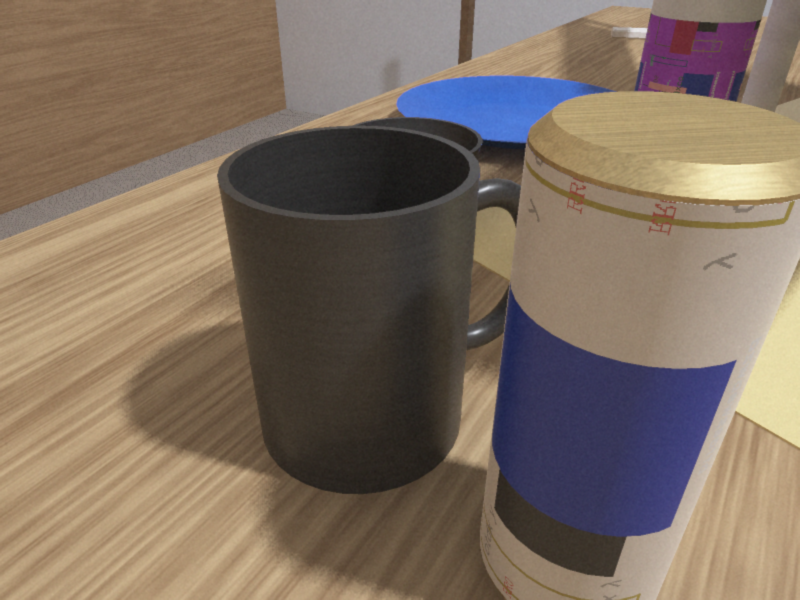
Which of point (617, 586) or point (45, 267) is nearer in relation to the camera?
point (617, 586)

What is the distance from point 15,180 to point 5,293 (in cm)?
259.0

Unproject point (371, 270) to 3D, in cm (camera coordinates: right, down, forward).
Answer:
(-0.7, -0.8, 15.5)

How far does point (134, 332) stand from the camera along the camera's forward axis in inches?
11.06

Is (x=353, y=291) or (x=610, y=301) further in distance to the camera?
(x=353, y=291)

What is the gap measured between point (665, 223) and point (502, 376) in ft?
0.196

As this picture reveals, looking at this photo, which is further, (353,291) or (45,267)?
(45,267)

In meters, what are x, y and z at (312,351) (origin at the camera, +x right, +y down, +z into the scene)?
(-0.025, 0.015, 0.171)

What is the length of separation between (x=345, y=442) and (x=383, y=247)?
2.78 inches

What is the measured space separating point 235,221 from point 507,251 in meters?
0.213

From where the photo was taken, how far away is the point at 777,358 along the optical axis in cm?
26.3

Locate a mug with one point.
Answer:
[358,296]

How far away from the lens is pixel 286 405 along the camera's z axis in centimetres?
18.9

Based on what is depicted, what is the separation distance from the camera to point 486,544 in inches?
6.73

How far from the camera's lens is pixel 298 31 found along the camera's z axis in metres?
3.443

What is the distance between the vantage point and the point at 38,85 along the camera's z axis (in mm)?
2421

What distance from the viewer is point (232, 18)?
3188 millimetres

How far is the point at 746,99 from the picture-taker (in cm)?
48.7
